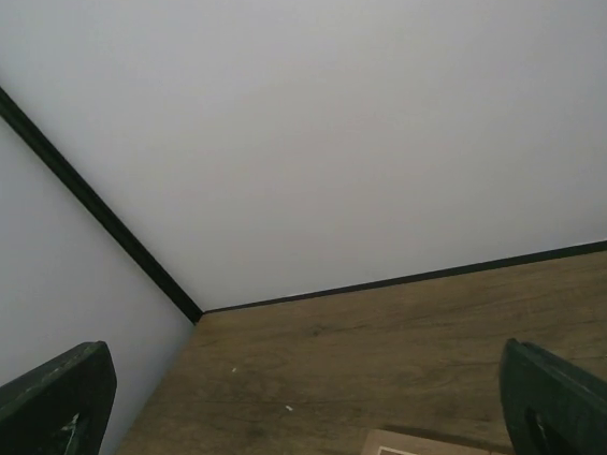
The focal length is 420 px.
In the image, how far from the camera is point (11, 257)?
0.789 meters

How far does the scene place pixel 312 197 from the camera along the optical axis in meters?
0.731

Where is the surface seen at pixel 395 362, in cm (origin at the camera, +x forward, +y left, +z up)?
(61.0, -13.3, -19.4)

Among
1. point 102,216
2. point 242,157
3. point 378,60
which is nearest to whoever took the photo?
point 378,60

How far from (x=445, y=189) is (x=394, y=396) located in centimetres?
30.7

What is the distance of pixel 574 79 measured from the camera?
0.489 m

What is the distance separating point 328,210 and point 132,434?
57.2cm

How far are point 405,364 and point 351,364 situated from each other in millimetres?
90

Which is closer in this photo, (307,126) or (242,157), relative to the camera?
(307,126)

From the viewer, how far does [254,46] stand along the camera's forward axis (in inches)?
23.29

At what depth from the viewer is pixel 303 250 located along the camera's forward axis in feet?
2.691

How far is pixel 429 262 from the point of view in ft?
2.411

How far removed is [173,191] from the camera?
0.839 meters

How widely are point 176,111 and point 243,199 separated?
0.196 meters

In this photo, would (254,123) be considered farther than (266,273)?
No

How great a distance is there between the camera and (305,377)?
0.684m

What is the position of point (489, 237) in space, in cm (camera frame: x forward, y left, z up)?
(66.3, -29.3, -1.6)

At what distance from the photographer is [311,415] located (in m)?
0.618

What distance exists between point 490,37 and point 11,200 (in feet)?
2.874

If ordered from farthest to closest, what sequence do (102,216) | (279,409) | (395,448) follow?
(102,216), (279,409), (395,448)

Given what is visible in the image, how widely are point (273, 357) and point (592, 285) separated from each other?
508mm

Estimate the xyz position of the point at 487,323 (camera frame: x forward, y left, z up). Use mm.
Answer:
(578, -252, -132)

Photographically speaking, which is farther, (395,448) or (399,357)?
(399,357)
